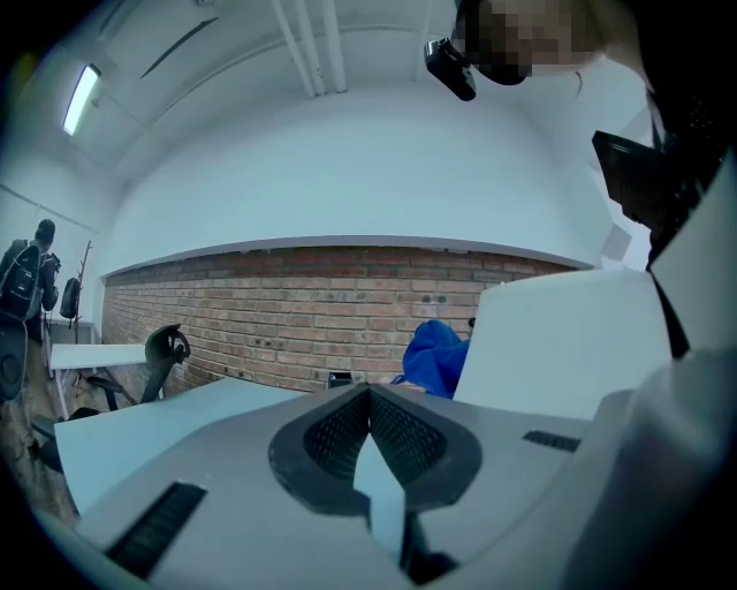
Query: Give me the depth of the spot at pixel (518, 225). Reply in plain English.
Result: Around 65.5 cm.
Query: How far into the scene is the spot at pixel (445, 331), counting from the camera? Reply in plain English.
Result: Close to 20.7 cm.
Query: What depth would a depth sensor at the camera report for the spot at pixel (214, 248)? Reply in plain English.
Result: Approximately 75.6 cm.
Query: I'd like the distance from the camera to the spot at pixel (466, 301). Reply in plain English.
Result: Approximately 75.1 cm.
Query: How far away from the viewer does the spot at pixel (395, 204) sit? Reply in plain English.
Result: 69.4 cm or so.
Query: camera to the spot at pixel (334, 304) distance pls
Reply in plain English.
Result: It's roughly 78.3 cm from the lens.
